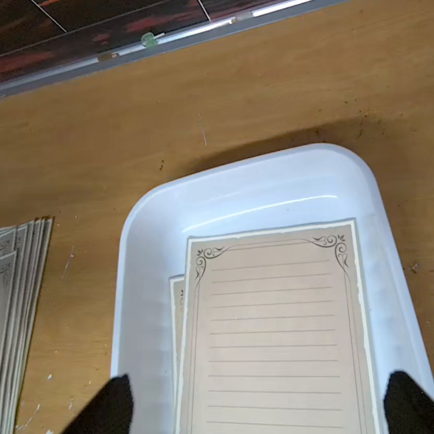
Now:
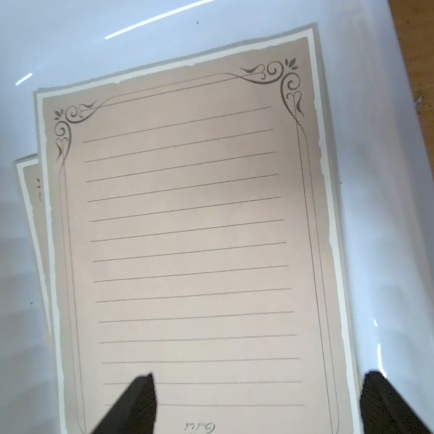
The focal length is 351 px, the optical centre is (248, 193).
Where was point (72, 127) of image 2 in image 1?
[207, 261]
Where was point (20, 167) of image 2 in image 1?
[172, 281]
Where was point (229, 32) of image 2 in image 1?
[305, 217]
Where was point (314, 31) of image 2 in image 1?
[354, 221]
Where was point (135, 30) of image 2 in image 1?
[252, 210]
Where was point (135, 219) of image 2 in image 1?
[240, 321]
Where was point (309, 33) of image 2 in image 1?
[351, 222]
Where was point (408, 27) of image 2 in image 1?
[407, 225]
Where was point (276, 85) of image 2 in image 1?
[332, 248]
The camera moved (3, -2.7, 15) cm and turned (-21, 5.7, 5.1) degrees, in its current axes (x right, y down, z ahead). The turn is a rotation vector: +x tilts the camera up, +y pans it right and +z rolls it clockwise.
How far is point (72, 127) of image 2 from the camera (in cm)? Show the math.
Same point in image 1: (207, 261)
Lens distortion: small, but non-square pixels can throw off triangulation
Estimated depth ~ 22.7 cm
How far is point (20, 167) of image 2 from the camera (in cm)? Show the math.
Same point in image 1: (172, 281)
Lens distortion: small, but non-square pixels can throw off triangulation
Estimated depth ~ 22.7 cm
